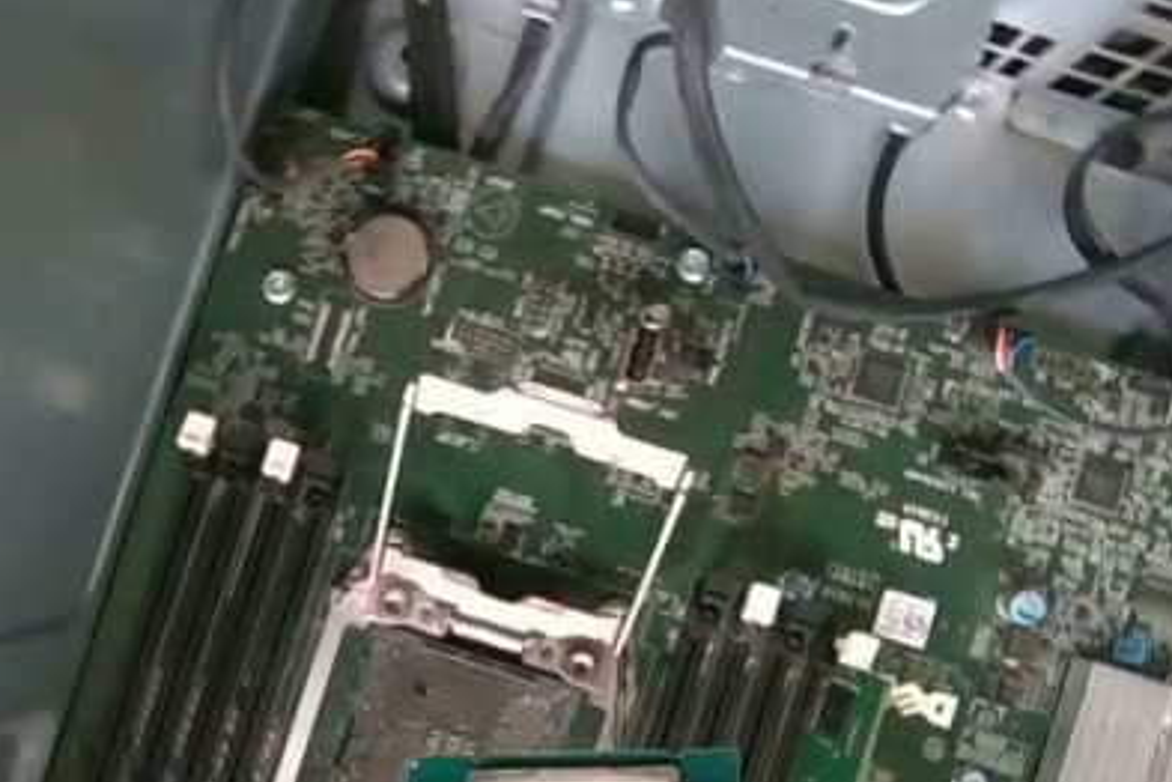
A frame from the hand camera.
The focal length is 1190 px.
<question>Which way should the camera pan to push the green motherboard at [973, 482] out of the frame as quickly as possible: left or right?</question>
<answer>Left</answer>
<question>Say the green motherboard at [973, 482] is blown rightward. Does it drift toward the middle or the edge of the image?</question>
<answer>The edge</answer>
